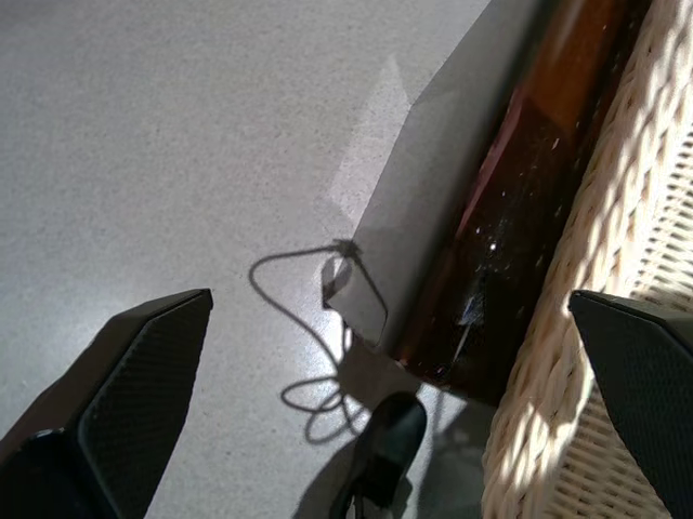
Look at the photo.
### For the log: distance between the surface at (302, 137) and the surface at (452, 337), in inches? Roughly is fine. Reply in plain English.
Estimated: 17 inches.

